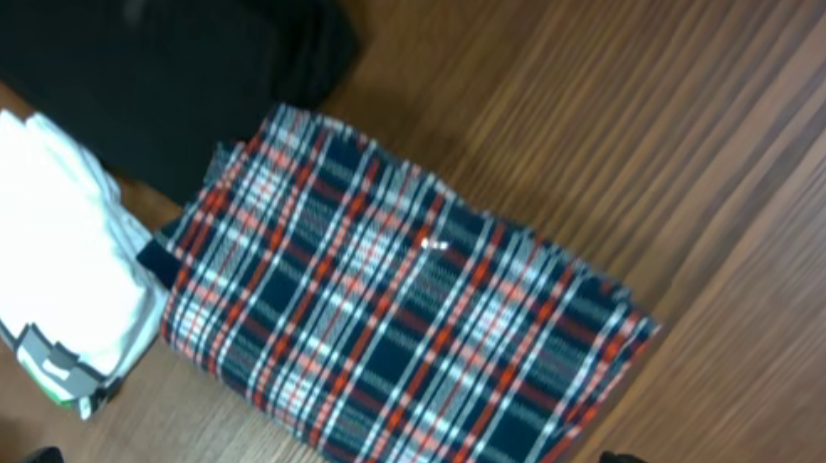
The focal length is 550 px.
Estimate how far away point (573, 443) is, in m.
0.294
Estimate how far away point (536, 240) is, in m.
0.269
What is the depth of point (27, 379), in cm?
43.5
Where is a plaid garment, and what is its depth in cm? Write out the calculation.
Location: (407, 327)
Edge pixels: (210, 170), (565, 448)
Span in the image = sqrt((565 - 210)**2 + (448 - 170)**2) = 451 px
Physical span ~ 24.5 cm
Distance from the camera = focal length * physical span / span in the image = 550 * 24.5 / 451 = 29.9 cm
